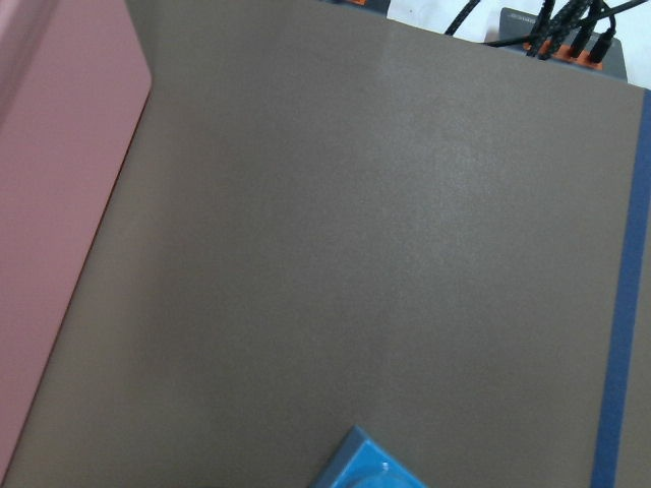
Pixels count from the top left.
What's the as-the-crow-flies distance from point (189, 55) to point (603, 289), in mm? A rough figure will do. Tell me briefly.
The distance from point (189, 55) to point (603, 289) is 226 millimetres.
Which is at less depth: point (132, 344) or point (578, 133)? Tell me briefly.
Of the two, point (132, 344) and point (578, 133), the one nearest the camera is point (132, 344).
Estimate the camera's range to point (603, 289). [mm] A rough figure will do. Tell me briefly.
Point (603, 289) appears at a camera distance of 215 millimetres.
Please tell me the depth of point (71, 115) as seen from the camera. [mm] A rough figure will do. Tell me briefly.
Point (71, 115) lies at roughly 160 millimetres from the camera.
